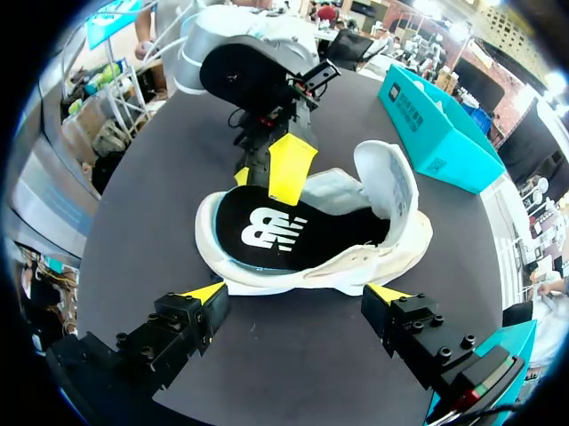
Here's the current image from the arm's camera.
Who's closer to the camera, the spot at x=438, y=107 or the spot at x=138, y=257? the spot at x=138, y=257
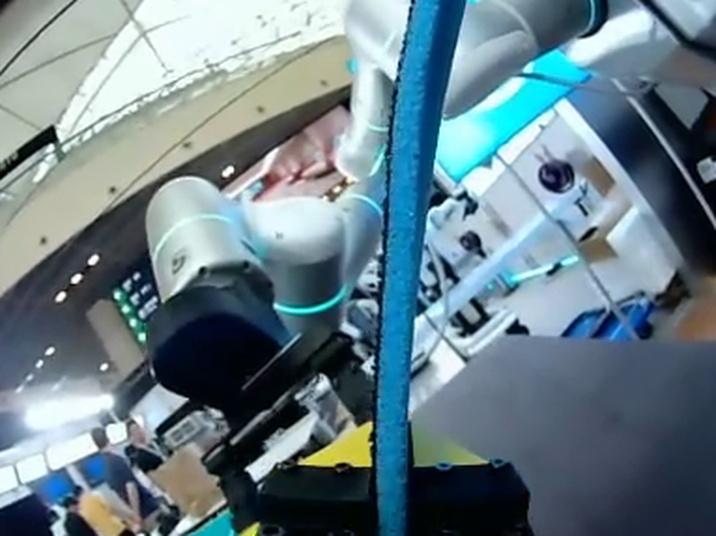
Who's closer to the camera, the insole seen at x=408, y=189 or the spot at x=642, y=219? the insole seen at x=408, y=189
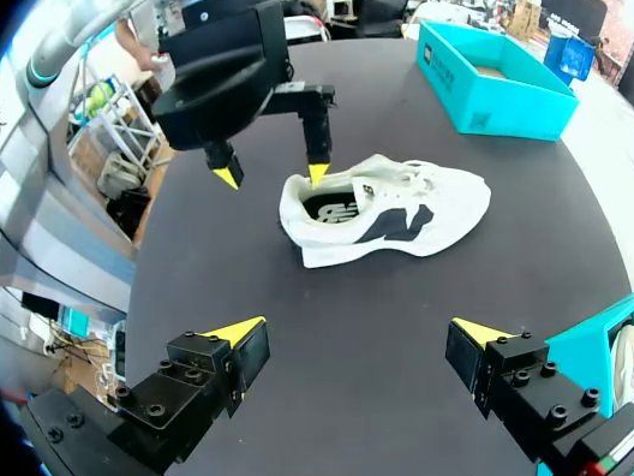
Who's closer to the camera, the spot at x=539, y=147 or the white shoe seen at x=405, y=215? the white shoe seen at x=405, y=215
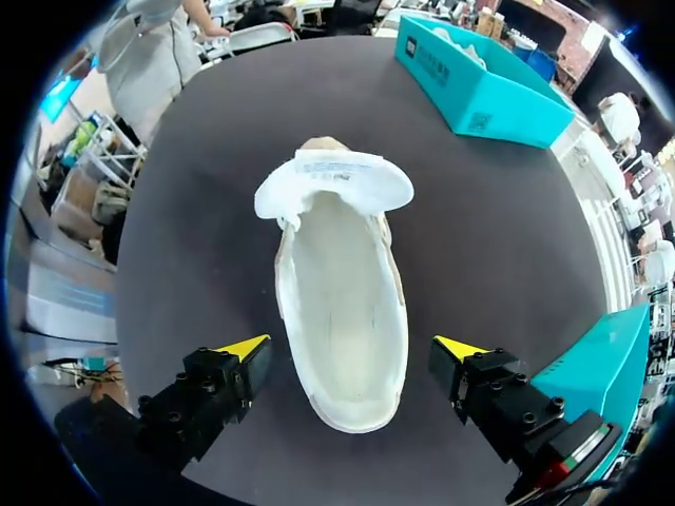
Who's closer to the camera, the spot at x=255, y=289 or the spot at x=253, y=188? the spot at x=255, y=289
